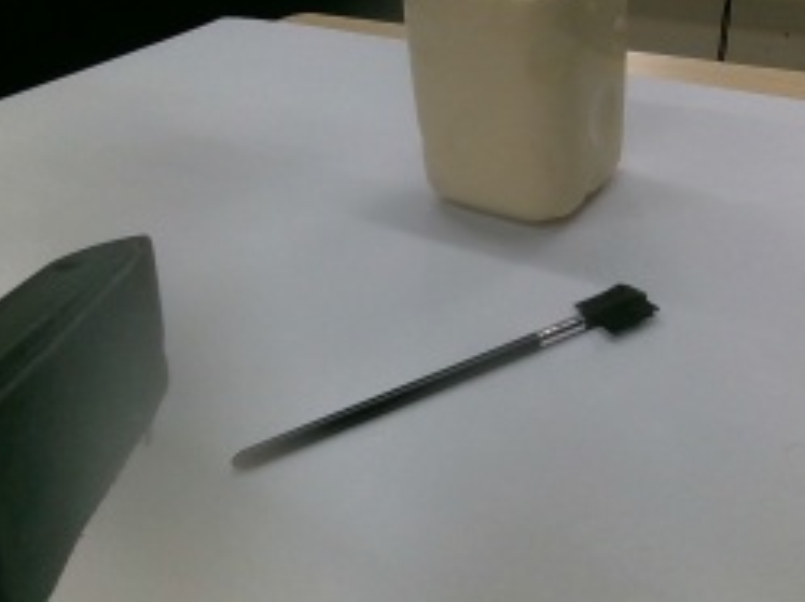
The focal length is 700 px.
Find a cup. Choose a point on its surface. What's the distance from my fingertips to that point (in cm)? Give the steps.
Where the fingertips would meet: pixel (493, 253), depth ~ 11.2 cm
Cup: pixel (512, 11), depth ~ 27.7 cm
Forward = object depth - fingertip depth = 27.7 - 11.2 = 16.5 cm
Right of the fingertips ~ 2.0 cm
Down from the fingertips ~ -8.6 cm
Straight-line distance = sqrt(forward**2 + right**2 + down**2) = sqrt(16.5**2 + 2.0**2 + (-8.6)**2) = 18.7 cm
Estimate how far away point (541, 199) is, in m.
0.318
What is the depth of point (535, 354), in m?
0.260
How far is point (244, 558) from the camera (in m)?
0.200
